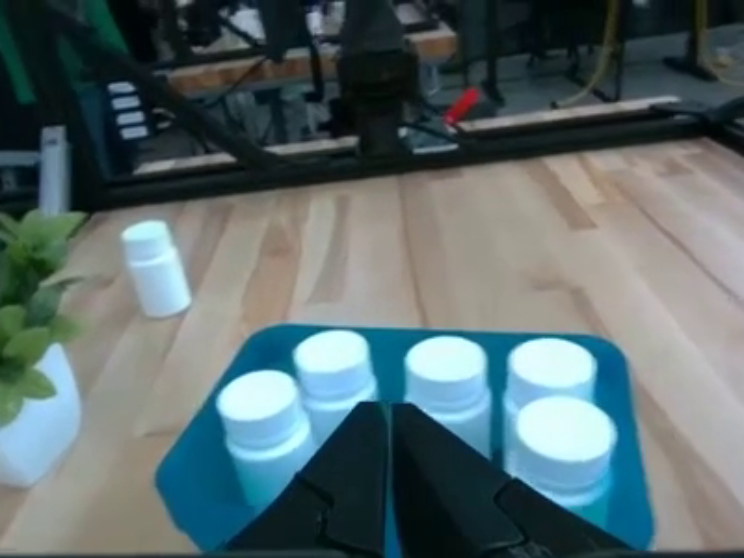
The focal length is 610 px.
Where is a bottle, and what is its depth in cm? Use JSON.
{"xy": [445, 359], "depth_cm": 27.5}
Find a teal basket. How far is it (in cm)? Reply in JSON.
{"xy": [209, 510], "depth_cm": 24.7}
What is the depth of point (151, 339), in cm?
46.6
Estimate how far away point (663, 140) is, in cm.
67.9
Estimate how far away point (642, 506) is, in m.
0.20
